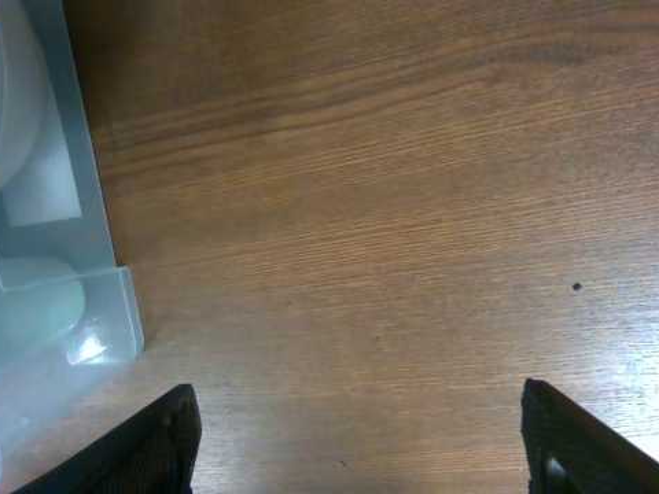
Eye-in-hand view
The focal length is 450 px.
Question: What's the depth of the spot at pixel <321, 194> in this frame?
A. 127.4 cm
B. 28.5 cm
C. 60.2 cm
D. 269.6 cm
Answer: B.

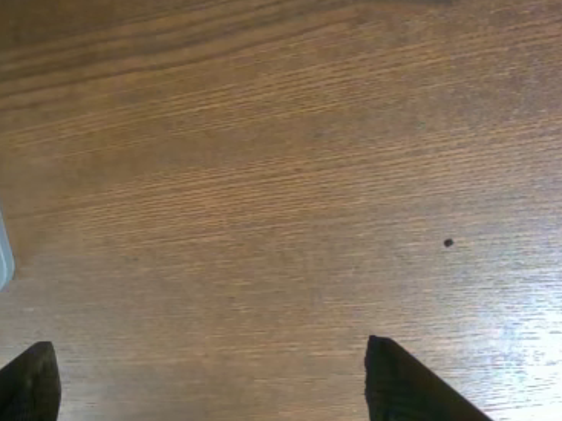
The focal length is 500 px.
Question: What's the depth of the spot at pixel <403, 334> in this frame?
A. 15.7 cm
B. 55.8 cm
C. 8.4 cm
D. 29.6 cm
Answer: D.

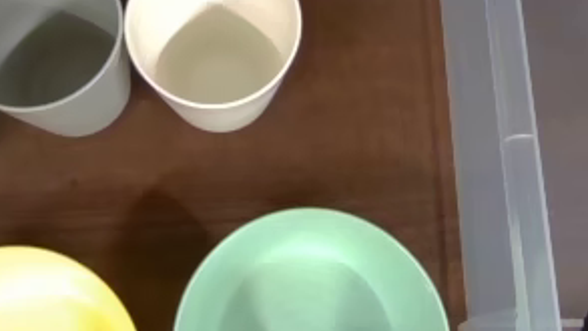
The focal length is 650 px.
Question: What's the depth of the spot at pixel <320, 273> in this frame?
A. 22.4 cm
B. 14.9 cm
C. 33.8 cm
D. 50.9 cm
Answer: C.

